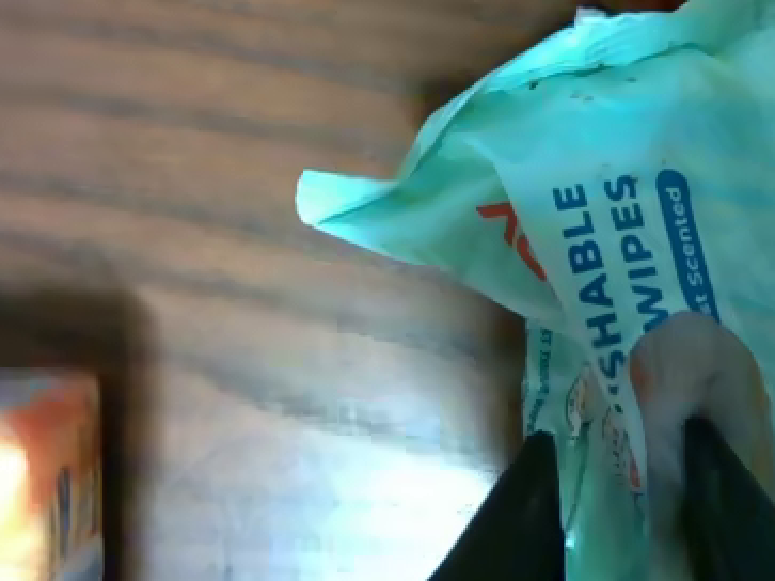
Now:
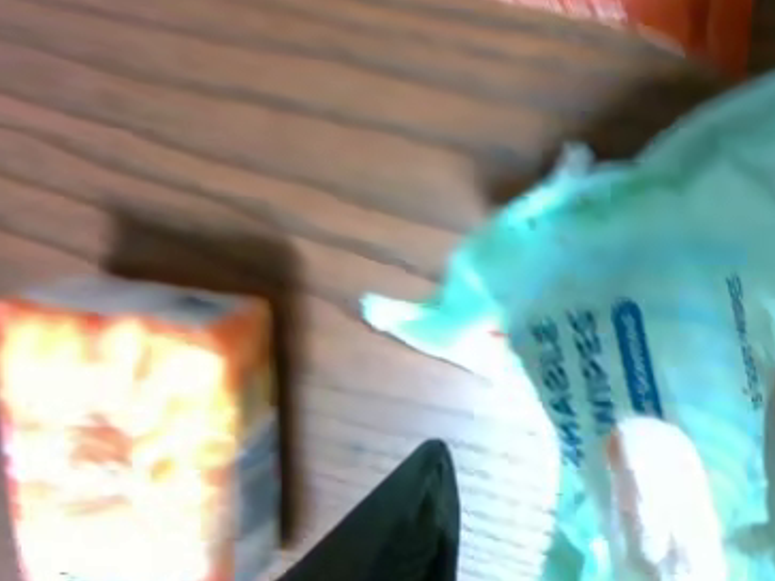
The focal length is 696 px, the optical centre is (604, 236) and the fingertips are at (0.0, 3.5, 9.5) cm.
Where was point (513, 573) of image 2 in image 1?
out of view
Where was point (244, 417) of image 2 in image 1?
[53, 550]
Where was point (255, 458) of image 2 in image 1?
out of view
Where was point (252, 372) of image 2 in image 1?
[69, 481]
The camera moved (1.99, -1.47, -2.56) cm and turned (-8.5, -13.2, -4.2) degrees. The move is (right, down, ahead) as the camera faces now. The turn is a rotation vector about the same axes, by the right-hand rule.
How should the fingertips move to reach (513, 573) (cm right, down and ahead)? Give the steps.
In image 1: out of view, so can't triangulate
Estimated depth ≈ 16.3 cm
Right of the camera = (x - centre x) · depth / focal length = (513 - 604) · 16.3 / 696 = -2.1 cm
Down from the camera = (y - centre y) · depth / focal length = (573 - 236) · 16.3 / 696 = 7.9 cm
From the fingertips = (right, down, depth) - fingertips = (-2.1, 7.9, 16.3) - (0.0, 3.5, 9.5) = (-2.1, 4.4, 6.8) cm
Is that point where the fingertips would close? no
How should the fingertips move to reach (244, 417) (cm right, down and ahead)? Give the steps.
In image 1: (53, 550)
Lens distortion: small
Corrected for the turn = (53, 550) rotated by (8.5, 13.2, 4.2) degrees = (281, 372)
Parallax in y = 372 - 417 = -45 px
Pixels from centre = 372 - 236 = 136 px
Depth = (focal length · move down - pixels from centre · move ahead) / parallax = (696 · (-1.47) - 136 · (-2.56)) / (-45) = (-1023.12 - (-348.16)) / (-45) = -674.96 / (-45) = 15.0 cm
Right of the camera = (x - centre x) · depth / focal length = (244 - 604) · 15.0 / 696 = -7.8 cm
Down from the camera = (y - centre y) · depth / focal length = (417 - 236) · 15.0 / 696 = 3.9 cm
From the fingertips = (right, down, depth) - fingertips = (-7.8, 3.9, 15.0) - (0.0, 3.5, 9.5) = (-7.8, 0.4, 5.5) cm
Is that point where the fingertips would close? no
